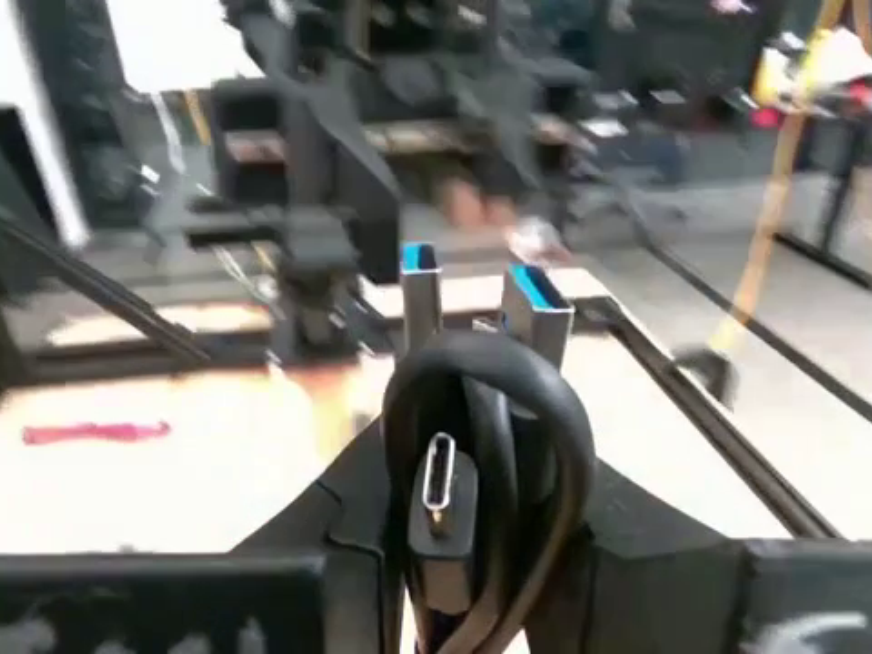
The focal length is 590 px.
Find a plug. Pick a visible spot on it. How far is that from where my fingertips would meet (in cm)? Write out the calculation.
Where the fingertips would meet: pixel (454, 427), depth ≈ 10.9 cm
Plug: pixel (444, 507), depth ≈ 7.3 cm
Ahead = object depth − fingertip depth = 7.3 − 10.9 = -3.6 cm
Right of the fingertips ≈ -0.5 cm
Down from the fingertips ≈ 0.4 cm
Distance = √(ahead² + right² + down²) = √((-3.6)² + (-0.5)² + 0.4²) = 3.7 cm
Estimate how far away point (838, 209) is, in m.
2.753
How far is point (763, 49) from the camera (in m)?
1.986
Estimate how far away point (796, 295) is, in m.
2.507
